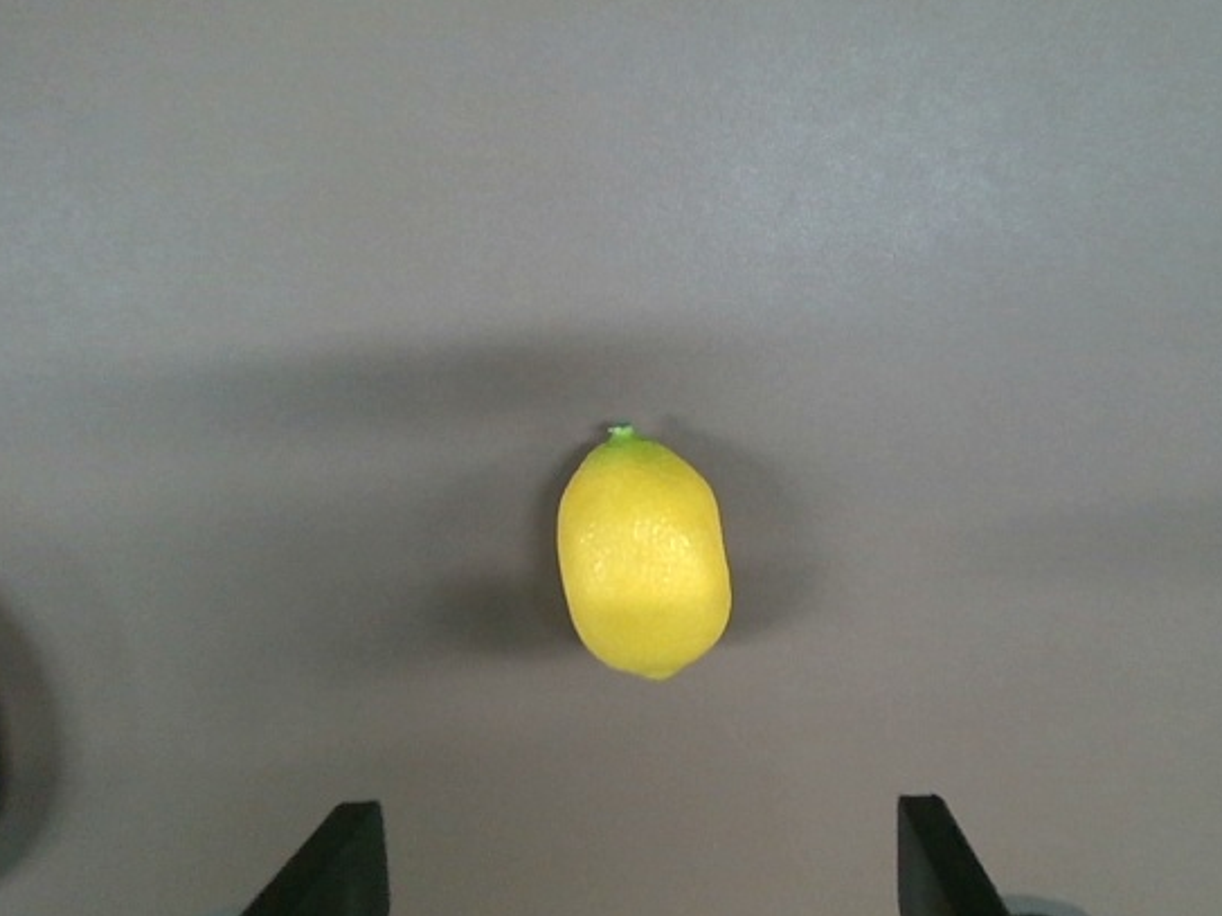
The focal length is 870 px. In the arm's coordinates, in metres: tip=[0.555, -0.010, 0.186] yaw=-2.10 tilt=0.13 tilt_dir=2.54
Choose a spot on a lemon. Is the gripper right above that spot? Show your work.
Lemon: pixel (638, 523)
Where the gripper would land: (667, 573)
Gap right in the picture ≈ -0.010 m
Gap up in the picture ≈ 0.016 m
Picture right, in the arm's axes = (cos(yaw), sin(yaw)) = (cos(-2.10), sin(-2.10)) = (-0.505, -0.863)
Picture up, in the arm's axes = (-sin(yaw), cos(yaw)) = (0.863, -0.505)
Move = gap right · picture right + gap up · picture up = -0.010 · (-0.505, -0.863) + 0.016 · (0.863, -0.505) = (0.019, 0.001) m
Target = tip + move = (0.555, -0.010) + (0.019, 0.001) = (0.574, -0.009) m
Distance to move = √(0.019² + 0.001²) = 0.019 m
Lined up (within 0.02 m)? 0.019 < 0.02, so yes
